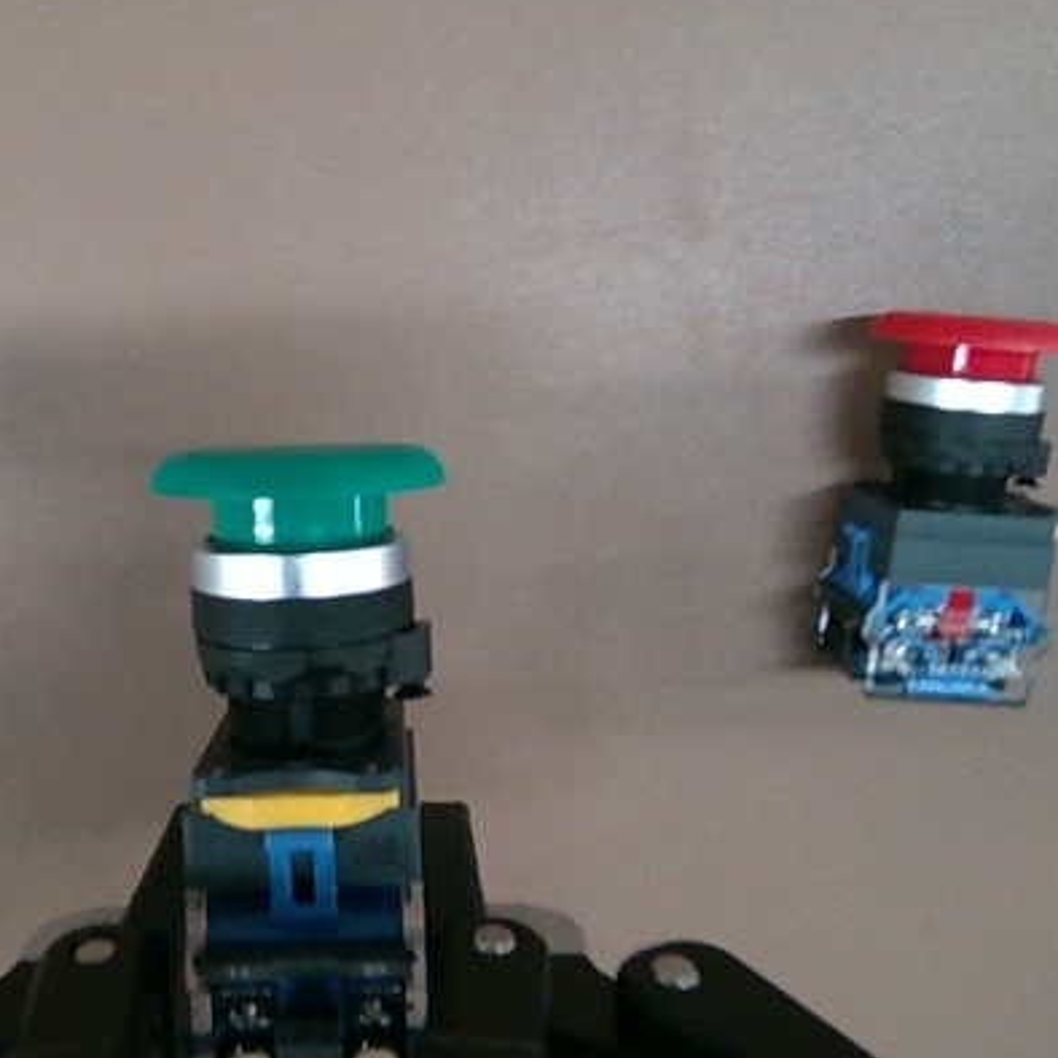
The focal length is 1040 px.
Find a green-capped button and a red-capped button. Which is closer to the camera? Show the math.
Green-capped button: at (283, 498), depth ≈ 12.8 cm
Red-capped button: at (951, 345), depth ≈ 19.8 cm
Compare the depths: 12.8 < 19.8
Closer to the camera: green-capped button
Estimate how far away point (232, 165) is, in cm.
22.4
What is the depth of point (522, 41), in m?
0.219
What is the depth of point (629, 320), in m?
0.227
